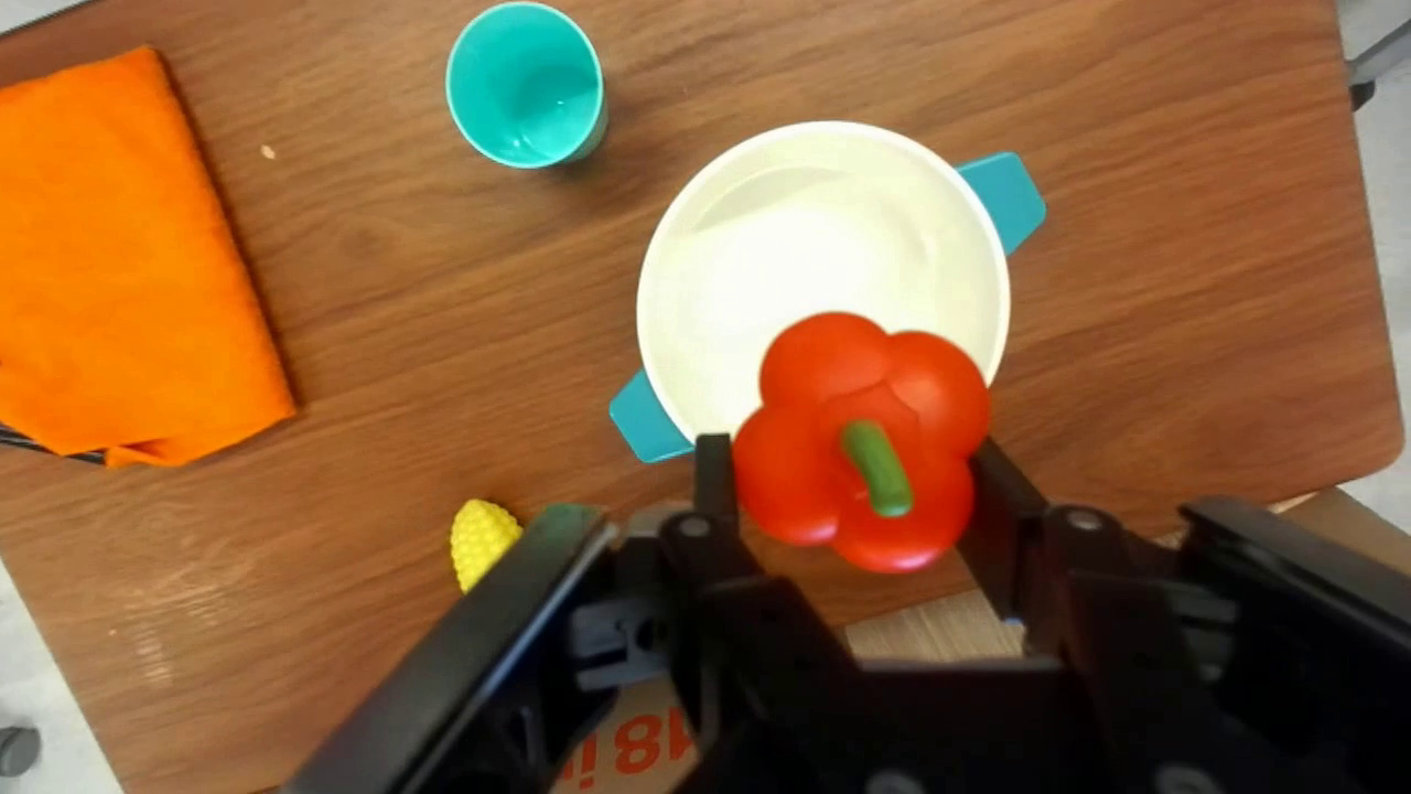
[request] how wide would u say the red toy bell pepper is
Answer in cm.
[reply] Around 4.0 centimetres, I'd say.
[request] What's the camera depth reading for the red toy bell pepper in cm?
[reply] Somewhere near 13.7 centimetres.
